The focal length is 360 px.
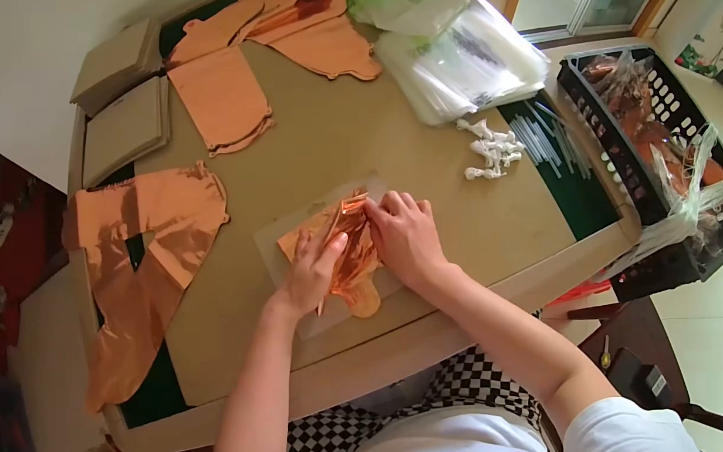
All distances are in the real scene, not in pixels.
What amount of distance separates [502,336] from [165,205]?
508mm

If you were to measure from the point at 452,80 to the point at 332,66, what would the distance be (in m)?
0.201

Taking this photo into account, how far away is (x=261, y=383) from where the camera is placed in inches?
13.12

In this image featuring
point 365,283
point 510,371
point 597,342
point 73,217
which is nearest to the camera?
point 510,371

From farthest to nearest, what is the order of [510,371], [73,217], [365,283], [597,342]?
[597,342] → [73,217] → [365,283] → [510,371]

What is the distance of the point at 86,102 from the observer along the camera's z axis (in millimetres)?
577

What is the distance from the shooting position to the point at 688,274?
0.396 m

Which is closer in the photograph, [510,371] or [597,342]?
[510,371]

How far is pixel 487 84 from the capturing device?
1.710ft

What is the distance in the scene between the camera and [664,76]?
1.737ft

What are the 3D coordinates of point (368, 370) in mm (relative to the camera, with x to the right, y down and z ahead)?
(8, 183, 432)

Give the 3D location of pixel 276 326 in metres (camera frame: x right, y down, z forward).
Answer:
(-0.089, 0.102, 0.356)

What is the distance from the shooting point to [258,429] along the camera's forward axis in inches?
12.31

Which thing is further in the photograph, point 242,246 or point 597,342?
point 597,342

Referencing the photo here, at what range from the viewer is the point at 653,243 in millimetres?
453

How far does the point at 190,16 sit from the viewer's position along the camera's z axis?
2.177ft

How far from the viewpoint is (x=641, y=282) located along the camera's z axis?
54.7 centimetres

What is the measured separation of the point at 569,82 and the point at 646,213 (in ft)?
0.911

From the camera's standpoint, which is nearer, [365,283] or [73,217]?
[365,283]

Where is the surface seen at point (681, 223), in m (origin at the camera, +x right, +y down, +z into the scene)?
(0.482, -0.023, 0.387)

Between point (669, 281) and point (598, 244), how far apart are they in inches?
7.70

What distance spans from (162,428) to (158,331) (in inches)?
5.69

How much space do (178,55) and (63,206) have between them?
1.287 feet
